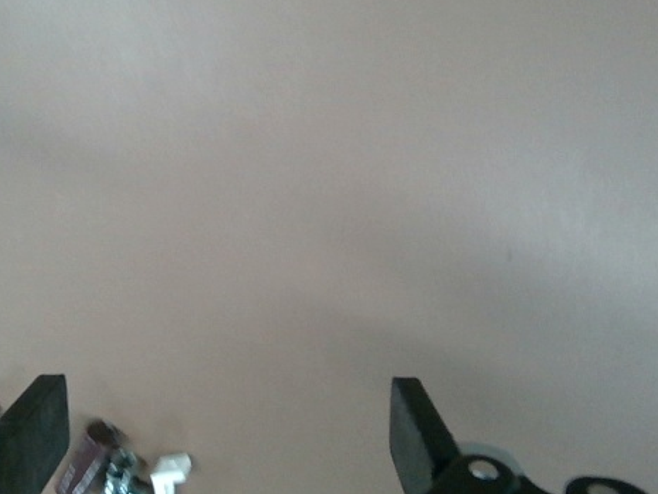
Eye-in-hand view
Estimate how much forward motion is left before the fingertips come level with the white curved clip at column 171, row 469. 26.2 centimeters.
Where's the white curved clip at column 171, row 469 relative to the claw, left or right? Left.
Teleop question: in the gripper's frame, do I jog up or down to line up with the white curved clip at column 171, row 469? Down.
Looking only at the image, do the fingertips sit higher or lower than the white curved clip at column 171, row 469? Higher.
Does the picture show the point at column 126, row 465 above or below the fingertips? Below.
